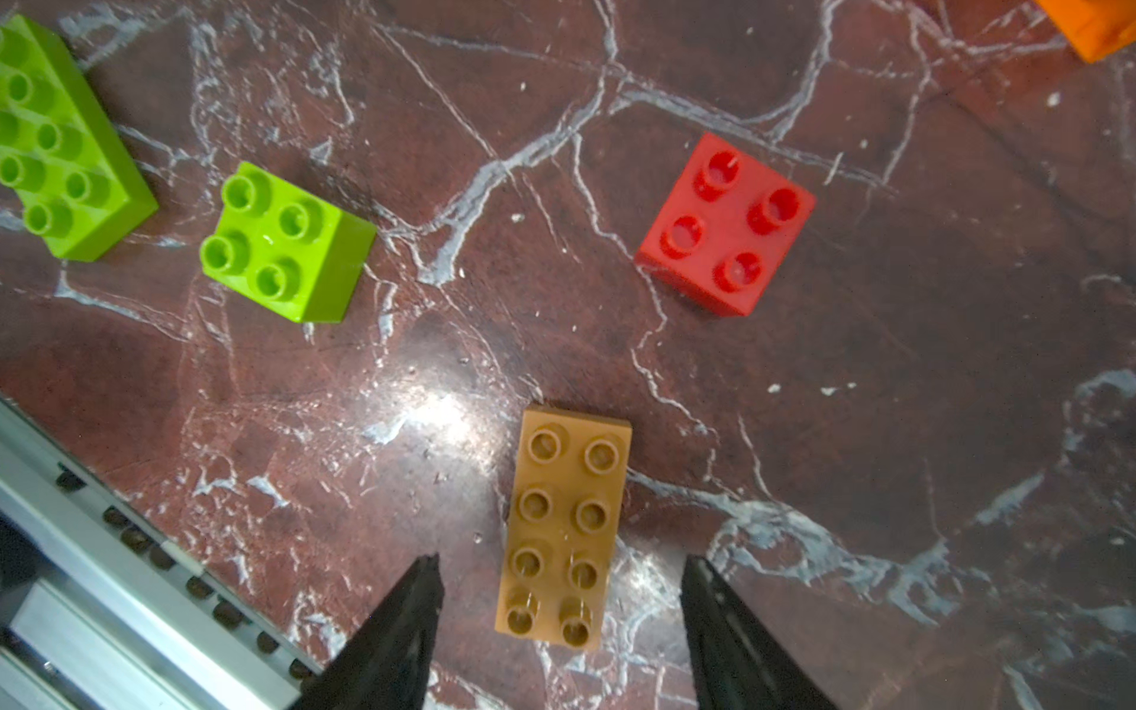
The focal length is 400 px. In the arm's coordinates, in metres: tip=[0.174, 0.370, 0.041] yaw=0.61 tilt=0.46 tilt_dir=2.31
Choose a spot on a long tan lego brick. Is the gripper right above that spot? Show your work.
Long tan lego brick: pixel (569, 522)
Spot straight below the gripper: (565, 537)
Gap right in the image: about 0.001 m
Gap up in the image: about 0.004 m
Image right, in the arm's axes = (cos(yaw), sin(yaw)) = (cos(0.61), sin(0.61)) = (0.820, 0.573)
Image up, in the arm's axes = (-sin(yaw), cos(yaw)) = (-0.573, 0.820)
Move = gap right * image right + gap up * image up = 0.001 * (0.820, 0.573) + 0.004 * (-0.573, 0.820) = (-0.001, 0.004) m
Target = tip + move = (0.174, 0.370) + (-0.001, 0.004) = (0.173, 0.374) m
Length of the move = sqrt((-0.001)^2 + 0.004^2) = 0.004 m
Lined up (within 0.02 m)? 0.004 < 0.02, so yes
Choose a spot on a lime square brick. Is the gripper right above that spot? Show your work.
Lime square brick: pixel (282, 244)
Spot straight below the gripper: (565, 537)
Gap right in the image: about -0.077 m
Gap up in the image: about 0.077 m
Image right, in the arm's axes = (cos(yaw), sin(yaw)) = (cos(0.61), sin(0.61)) = (0.820, 0.573)
Image up, in the arm's axes = (-sin(yaw), cos(yaw)) = (-0.573, 0.820)
Move = gap right * image right + gap up * image up = -0.077 * (0.820, 0.573) + 0.077 * (-0.573, 0.820) = (-0.107, 0.019) m
Target = tip + move = (0.174, 0.370) + (-0.107, 0.019) = (0.067, 0.389) m
Length of the move = sqrt((-0.107)^2 + 0.019^2) = 0.109 m
Lined up (within 0.02 m)? 0.109 >= 0.02, so no
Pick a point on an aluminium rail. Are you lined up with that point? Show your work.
Aluminium rail: pixel (122, 554)
Spot straight below the gripper: (565, 537)
Gap right in the image: about -0.159 m
Gap up in the image: about -0.020 m
Image right, in the arm's axes = (cos(yaw), sin(yaw)) = (cos(0.61), sin(0.61)) = (0.820, 0.573)
Image up, in the arm's axes = (-sin(yaw), cos(yaw)) = (-0.573, 0.820)
Move = gap right * image right + gap up * image up = -0.159 * (0.820, 0.573) + (-0.020) * (-0.573, 0.820) = (-0.119, -0.108) m
Target = tip + move = (0.174, 0.370) + (-0.119, -0.108) = (0.055, 0.262) m
Length of the move = sqrt((-0.119)^2 + (-0.108)^2) = 0.161 m
Lined up (within 0.02 m)? 0.161 >= 0.02, so no
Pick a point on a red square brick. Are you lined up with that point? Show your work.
Red square brick: pixel (726, 223)
Spot straight below the gripper: (565, 537)
Gap right in the image: about 0.040 m
Gap up in the image: about 0.080 m
Image right, in the arm's axes = (cos(yaw), sin(yaw)) = (cos(0.61), sin(0.61)) = (0.820, 0.573)
Image up, in the arm's axes = (-sin(yaw), cos(yaw)) = (-0.573, 0.820)
Move = gap right * image right + gap up * image up = 0.040 * (0.820, 0.573) + 0.080 * (-0.573, 0.820) = (-0.013, 0.089) m
Target = tip + move = (0.174, 0.370) + (-0.013, 0.089) = (0.161, 0.459) m
Length of the move = sqrt((-0.013)^2 + 0.089^2) = 0.090 m
Lined up (within 0.02 m)? 0.090 >= 0.02, so no
